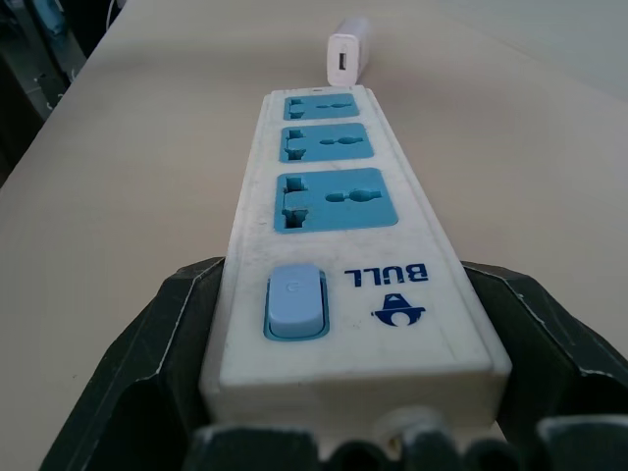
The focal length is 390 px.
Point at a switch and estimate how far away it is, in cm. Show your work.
Pixel: (295, 293)
Endpoints: (295, 264), (295, 338)
Span in the image = 338 − 264 = 74 px
True span ≈ 1.5 cm
Depth = focal length × true span / span in the image = 390 × 1.5 / 74 = 7.9 cm
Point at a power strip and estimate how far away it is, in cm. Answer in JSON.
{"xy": [349, 316], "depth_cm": 7.4}
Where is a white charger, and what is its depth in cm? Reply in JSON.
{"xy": [347, 46], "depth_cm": 26.9}
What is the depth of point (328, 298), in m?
0.078
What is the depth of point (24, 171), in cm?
21.2
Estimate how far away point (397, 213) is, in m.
0.101
